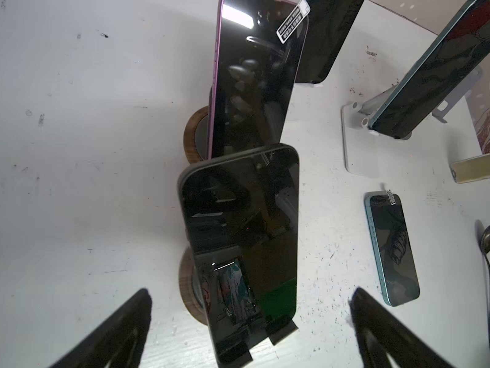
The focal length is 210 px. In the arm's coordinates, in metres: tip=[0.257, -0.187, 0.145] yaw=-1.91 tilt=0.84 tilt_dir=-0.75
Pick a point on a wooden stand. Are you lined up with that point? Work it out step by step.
Wooden stand: at (187, 286)
Going straight down, the gripper lands at: (226, 283)
Offset right in the picture ≈ -0.010 m
Offset up in the picture ≈ -0.015 m
Picture right, in the arm's axes = (cos(yaw), sin(yaw)) = (cos(-1.91), sin(-1.91)) = (-0.333, -0.943)
Picture up, in the arm's axes = (-sin(yaw), cos(yaw)) = (0.943, -0.333)
Move = offset right × picture right + offset up × picture up = -0.010 × (-0.333, -0.943) + (-0.015) × (0.943, -0.333) = (-0.011, 0.014) m
Target = tip + move = (0.257, -0.187) + (-0.011, 0.014) = (0.246, -0.173) m
Length of the move = √((-0.011)² + 0.014²) = 0.018 m
Lined up (within 0.02 m)? 0.018 < 0.02, so yes
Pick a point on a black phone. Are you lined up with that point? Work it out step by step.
Black phone: at (240, 230)
Going straight down, the gripper lands at: (226, 283)
Offset right in the picture ≈ 0.001 m
Offset up in the picture ≈ 0.029 m
Picture right, in the arm's axes = (cos(yaw), sin(yaw)) = (cos(-1.91), sin(-1.91)) = (-0.333, -0.943)
Picture up, in the arm's axes = (-sin(yaw), cos(yaw)) = (0.943, -0.333)
Move = offset right × picture right + offset up × picture up = 0.001 × (-0.333, -0.943) + 0.029 × (0.943, -0.333) = (0.027, -0.011) m
Target = tip + move = (0.257, -0.187) + (0.027, -0.011) = (0.284, -0.198) m
Length of the move = √(0.027² + (-0.011)²) = 0.029 m
Lined up (within 0.02 m)? 0.029 ≥ 0.02, so no
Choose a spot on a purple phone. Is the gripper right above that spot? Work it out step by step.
Purple phone: at (252, 80)
Going straight down, the gripper lands at: (226, 283)
Offset right in the picture ≈ 0.015 m
Offset up in the picture ≈ 0.138 m
Picture right, in the arm's axes = (cos(yaw), sin(yaw)) = (cos(-1.91), sin(-1.91)) = (-0.333, -0.943)
Picture up, in the arm's axes = (-sin(yaw), cos(yaw)) = (0.943, -0.333)
Move = offset right × picture right + offset up × picture up = 0.015 × (-0.333, -0.943) + 0.138 × (0.943, -0.333) = (0.125, -0.060) m
Target = tip + move = (0.257, -0.187) + (0.125, -0.060) = (0.382, -0.247) m
Length of the move = √(0.125² + (-0.060)²) = 0.139 m
Lined up (within 0.02 m)? 0.139 ≥ 0.02, so no
